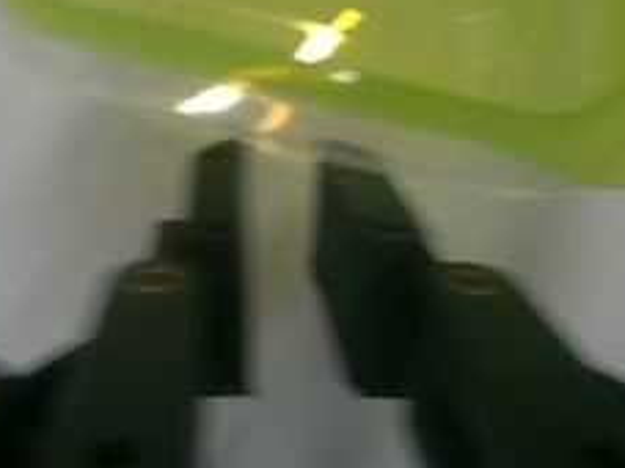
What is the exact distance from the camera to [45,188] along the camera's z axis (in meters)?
0.13

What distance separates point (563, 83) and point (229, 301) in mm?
104

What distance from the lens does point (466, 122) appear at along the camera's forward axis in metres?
0.13

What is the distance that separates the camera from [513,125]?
5.21 inches

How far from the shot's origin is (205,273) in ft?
0.26

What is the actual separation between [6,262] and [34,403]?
6.6 centimetres

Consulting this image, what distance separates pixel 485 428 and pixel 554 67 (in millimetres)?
112

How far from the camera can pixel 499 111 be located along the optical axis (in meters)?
0.13

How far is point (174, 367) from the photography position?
0.06 m

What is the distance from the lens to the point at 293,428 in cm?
11.7

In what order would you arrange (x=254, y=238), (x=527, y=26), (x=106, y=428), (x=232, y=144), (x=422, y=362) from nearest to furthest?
(x=106, y=428) < (x=422, y=362) < (x=232, y=144) < (x=254, y=238) < (x=527, y=26)

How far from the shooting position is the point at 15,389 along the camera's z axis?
0.06 m

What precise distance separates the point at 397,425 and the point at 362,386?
37mm

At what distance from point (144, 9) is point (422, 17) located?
6.7cm

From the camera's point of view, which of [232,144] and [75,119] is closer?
[232,144]

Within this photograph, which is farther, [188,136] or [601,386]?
[188,136]

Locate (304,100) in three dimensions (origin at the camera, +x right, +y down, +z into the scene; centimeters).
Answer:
(-0.2, -2.7, 12.3)

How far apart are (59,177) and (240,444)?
0.07m

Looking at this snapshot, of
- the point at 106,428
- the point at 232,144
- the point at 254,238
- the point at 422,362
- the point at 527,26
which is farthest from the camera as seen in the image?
the point at 527,26

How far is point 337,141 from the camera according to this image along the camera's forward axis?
0.12 meters

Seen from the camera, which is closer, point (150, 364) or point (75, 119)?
point (150, 364)

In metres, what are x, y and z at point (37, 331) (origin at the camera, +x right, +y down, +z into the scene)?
(-0.056, 0.020, 0.116)

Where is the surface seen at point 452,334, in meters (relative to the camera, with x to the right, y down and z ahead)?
(0.015, 0.011, 0.070)
